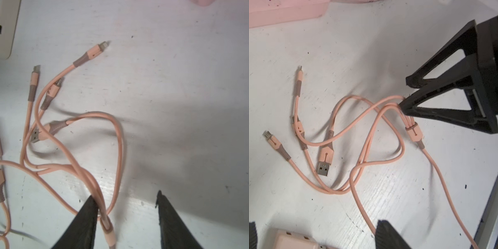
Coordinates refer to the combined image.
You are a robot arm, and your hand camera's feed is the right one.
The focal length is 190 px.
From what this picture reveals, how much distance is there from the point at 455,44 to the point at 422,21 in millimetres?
152

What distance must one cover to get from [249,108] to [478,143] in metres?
0.314

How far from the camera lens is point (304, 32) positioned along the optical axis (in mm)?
248

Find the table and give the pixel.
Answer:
(344, 55)

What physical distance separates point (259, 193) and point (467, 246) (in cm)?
25.3

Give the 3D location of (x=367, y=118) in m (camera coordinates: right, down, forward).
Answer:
(-0.010, -0.007, 0.259)

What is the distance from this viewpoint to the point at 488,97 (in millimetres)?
178

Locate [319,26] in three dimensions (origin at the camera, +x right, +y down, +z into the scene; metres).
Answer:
(-0.076, -0.129, 0.261)

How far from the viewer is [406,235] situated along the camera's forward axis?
244mm

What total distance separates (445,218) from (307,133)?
0.194 meters

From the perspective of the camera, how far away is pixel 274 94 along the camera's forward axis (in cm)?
20.9

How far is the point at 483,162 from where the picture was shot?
1.066 ft

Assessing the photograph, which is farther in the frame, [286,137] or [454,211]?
[454,211]

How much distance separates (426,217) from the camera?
0.859 ft

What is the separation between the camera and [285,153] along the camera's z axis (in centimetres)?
19.7

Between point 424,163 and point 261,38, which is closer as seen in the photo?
point 261,38

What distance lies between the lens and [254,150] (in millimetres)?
186

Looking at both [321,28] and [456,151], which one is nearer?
[321,28]
